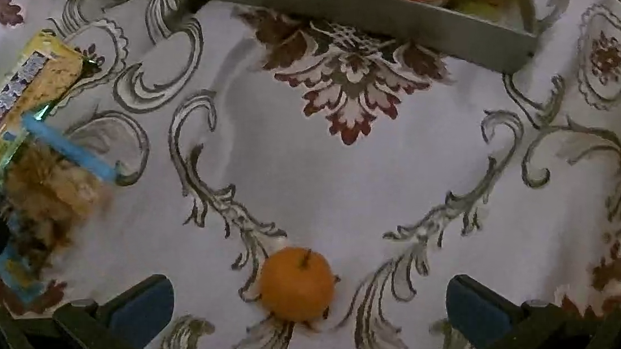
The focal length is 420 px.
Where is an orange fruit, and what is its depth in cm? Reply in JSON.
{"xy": [296, 283], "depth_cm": 19.1}
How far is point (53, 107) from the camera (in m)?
0.22
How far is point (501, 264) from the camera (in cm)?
20.5
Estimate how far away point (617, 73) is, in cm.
22.2
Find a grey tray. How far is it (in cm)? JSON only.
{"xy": [305, 0], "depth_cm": 24.1}
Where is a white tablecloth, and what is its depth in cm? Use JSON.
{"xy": [361, 183], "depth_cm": 22.9}
